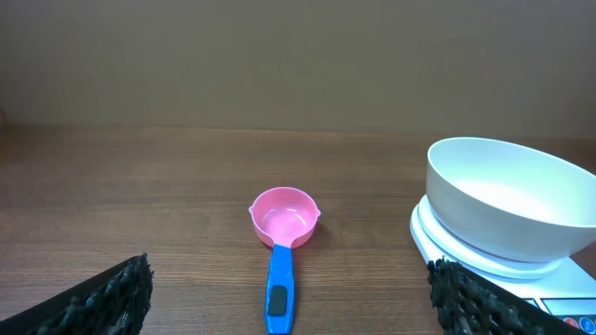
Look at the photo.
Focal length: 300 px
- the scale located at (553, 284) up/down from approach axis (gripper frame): Down: 150 millimeters
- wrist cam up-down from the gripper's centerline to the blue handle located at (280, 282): Down: 141 millimeters
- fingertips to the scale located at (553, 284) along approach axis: 135 millimeters
